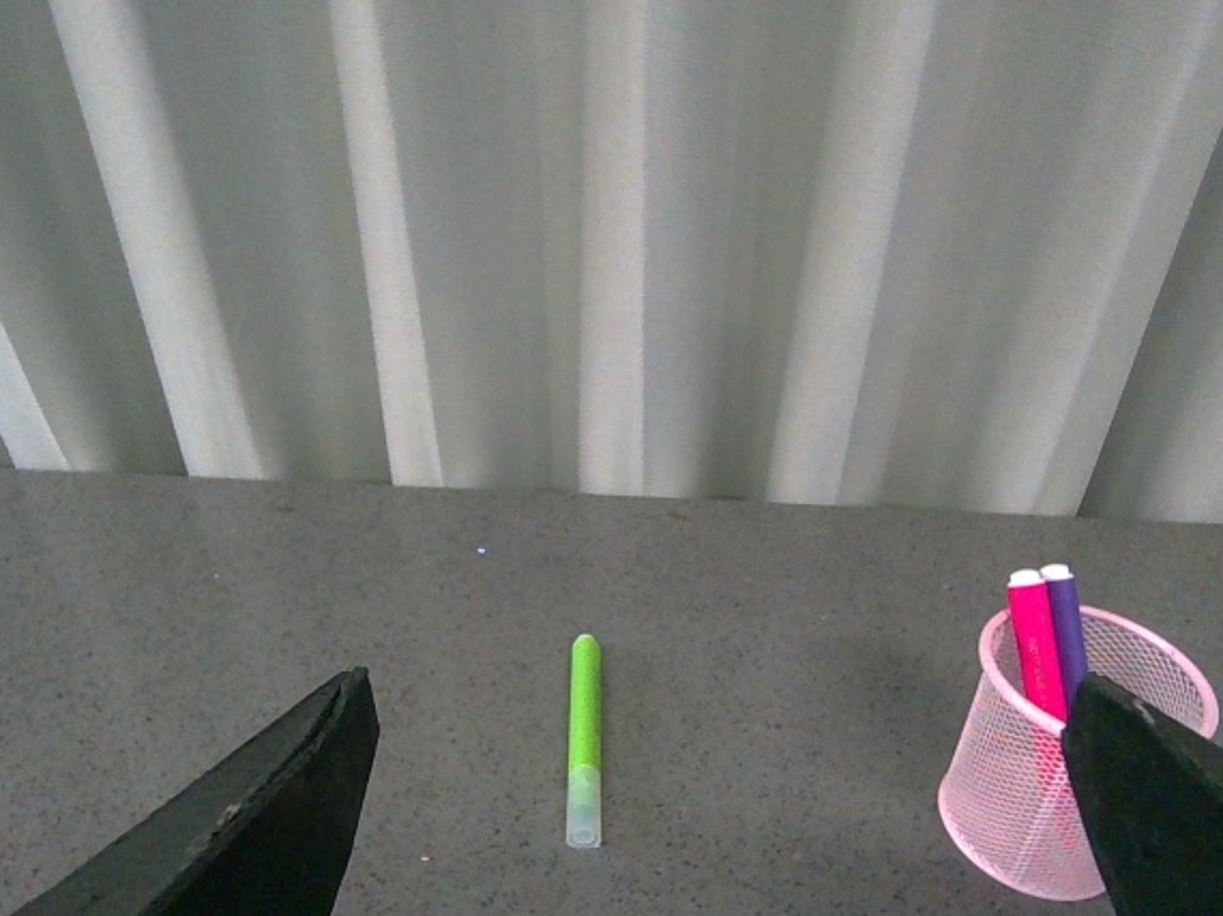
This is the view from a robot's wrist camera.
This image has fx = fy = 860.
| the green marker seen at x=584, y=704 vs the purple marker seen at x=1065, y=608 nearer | the purple marker |
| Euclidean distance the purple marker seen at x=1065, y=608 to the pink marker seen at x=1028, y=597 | 0.6 inches |
